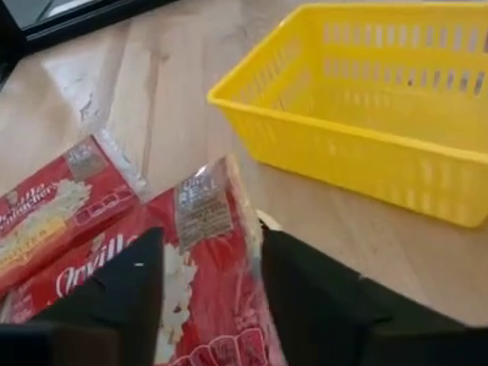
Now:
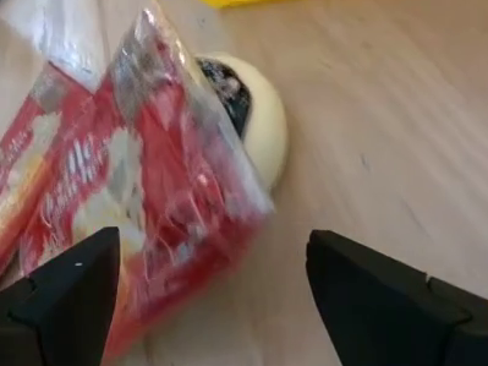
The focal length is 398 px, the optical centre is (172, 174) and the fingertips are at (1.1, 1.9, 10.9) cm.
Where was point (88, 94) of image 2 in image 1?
[123, 184]
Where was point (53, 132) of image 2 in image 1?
[79, 202]
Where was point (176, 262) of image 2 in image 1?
out of view
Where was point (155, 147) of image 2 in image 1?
[209, 282]
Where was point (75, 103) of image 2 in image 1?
[107, 185]
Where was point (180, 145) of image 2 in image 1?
[233, 292]
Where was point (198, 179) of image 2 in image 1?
[247, 330]
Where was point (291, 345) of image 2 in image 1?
out of view
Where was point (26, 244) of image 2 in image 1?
[19, 299]
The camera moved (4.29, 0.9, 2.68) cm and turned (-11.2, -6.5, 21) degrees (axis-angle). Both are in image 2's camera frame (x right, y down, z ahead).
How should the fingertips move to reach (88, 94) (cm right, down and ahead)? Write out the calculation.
In image 1: (123, 184)
Lens distortion: small
Without the rotation = (123, 184) rotated by (11.2, 6.5, -21) degrees = (160, 116)
Parallax in x = 160 − 88 = 72 px
Pixels from centre = 160 − 172 = -12 px
Depth = (focal length × move right − pixels from centre × move ahead) ÷ parallax = (398 × 4.29 − (-12) × 2.68) ÷ 72 = (1707.42 − (-32.16)) ÷ 72 = 1739.58 ÷ 72 = 24.2 cm
Right of the camera = (x − centre x) × depth ÷ focal length = (88 − 172) × 24.2 ÷ 398 = -5.1 cm
Down from the camera = (y − centre y) × depth ÷ focal length = (94 − 174) × 24.2 ÷ 398 = -4.9 cm
Offset = (right, down, depth) − fingertips = (-5.1, -4.9, 24.2) − (1.1, 1.9, 10.9) = (-6.2, -6.8, 13.3) cm
Between the fingers? no
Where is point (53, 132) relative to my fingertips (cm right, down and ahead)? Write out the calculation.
In image 1: (79, 202)
Lens distortion: small
Without the rotation = (79, 202) rotated by (11.2, 6.5, -21) degrees = (127, 149)
Parallax in x = 127 − 53 = 74 px
Pixels from centre = 127 − 172 = -45 px
Depth = (focal length × move right − pixels from centre × move ahead) ÷ parallax = (398 × 4.29 − (-45) × 2.68) ÷ 74 = (1707.42 − (-120.6)) ÷ 74 = 1828.02 ÷ 74 = 24.7 cm
Right of the camera = (x − centre x) × depth ÷ focal length = (53 − 172) × 24.7 ÷ 398 = -7.4 cm
Down from the camera = (y − centre y) × depth ÷ focal length = (132 − 174) × 24.7 ÷ 398 = -2.6 cm
Offset = (right, down, depth) − fingertips = (-7.4, -2.6, 24.7) − (1.1, 1.9, 10.9) = (-8.5, -4.5, 13.8) cm
Between the fingers? no
